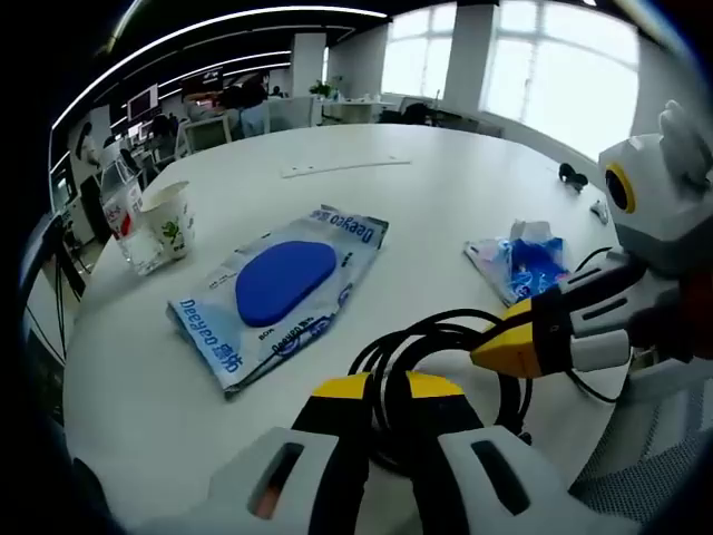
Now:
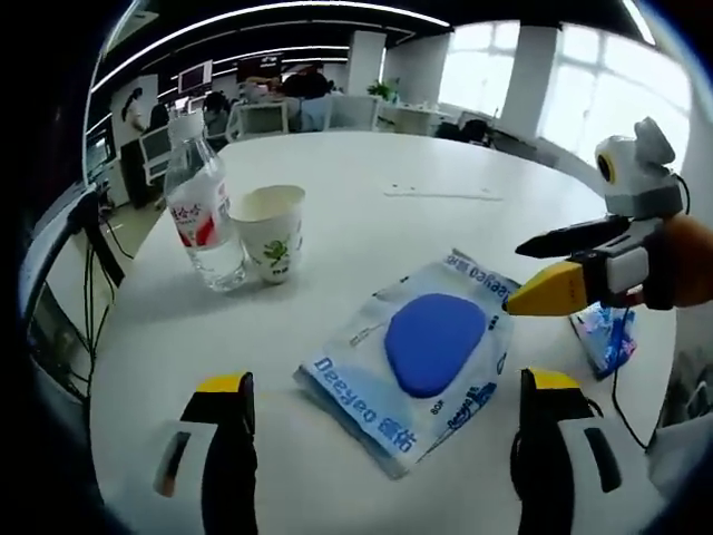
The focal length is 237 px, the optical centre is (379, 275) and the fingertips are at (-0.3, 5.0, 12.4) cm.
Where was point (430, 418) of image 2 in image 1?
[257, 343]
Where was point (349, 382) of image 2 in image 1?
[204, 316]
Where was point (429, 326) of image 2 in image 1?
[275, 267]
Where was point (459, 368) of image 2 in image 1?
[298, 301]
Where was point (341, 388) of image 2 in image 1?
[195, 319]
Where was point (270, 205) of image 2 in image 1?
[166, 196]
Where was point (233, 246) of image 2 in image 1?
[145, 234]
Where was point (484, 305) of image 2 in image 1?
[337, 245]
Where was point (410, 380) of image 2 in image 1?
[247, 312]
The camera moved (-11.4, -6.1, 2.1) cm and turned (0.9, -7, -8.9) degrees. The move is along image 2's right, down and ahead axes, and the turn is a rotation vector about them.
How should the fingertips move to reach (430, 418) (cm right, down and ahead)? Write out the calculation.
Match in image 1: (257, 343)
Lens distortion: too large to triangulate
Depth by eye ~ 14.4 cm
Right of the camera ~ 3.6 cm
Down from the camera ~ 10.2 cm
Offset = (right, down, depth) - fingertips = (3.6, 10.2, 14.4) - (-0.3, 5.0, 12.4) = (3.9, 5.2, 2.0) cm
Is that point where the fingertips would close? no
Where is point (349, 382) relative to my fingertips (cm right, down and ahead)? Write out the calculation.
Match in image 1: (204, 316)
Lens distortion: too large to triangulate
Depth by eye ~ 15.7 cm
Right of the camera ~ -2.1 cm
Down from the camera ~ 7.7 cm
Offset = (right, down, depth) - fingertips = (-2.1, 7.7, 15.7) - (-0.3, 5.0, 12.4) = (-1.8, 2.7, 3.3) cm
Is that point where the fingertips would close? no
